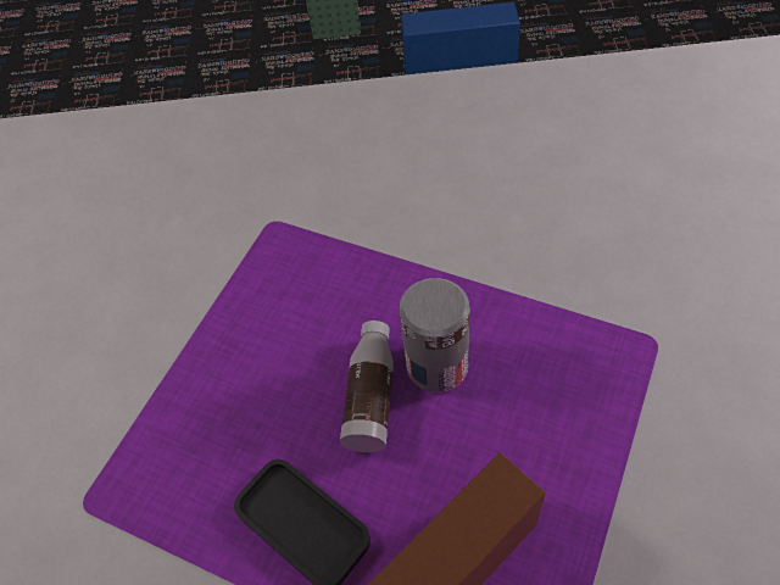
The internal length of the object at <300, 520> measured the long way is 12.1 cm.
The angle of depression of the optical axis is 56 degrees.
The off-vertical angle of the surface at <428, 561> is 90 degrees.
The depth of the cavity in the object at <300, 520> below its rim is 0.8 cm.
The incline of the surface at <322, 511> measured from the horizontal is 1 degree.
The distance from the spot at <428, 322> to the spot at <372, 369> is 9.7 cm.
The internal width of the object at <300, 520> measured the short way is 5.9 cm.
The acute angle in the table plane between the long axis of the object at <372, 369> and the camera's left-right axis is 85 degrees.
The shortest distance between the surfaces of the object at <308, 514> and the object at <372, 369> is 4.6 cm.
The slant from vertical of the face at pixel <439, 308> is 90 degrees.
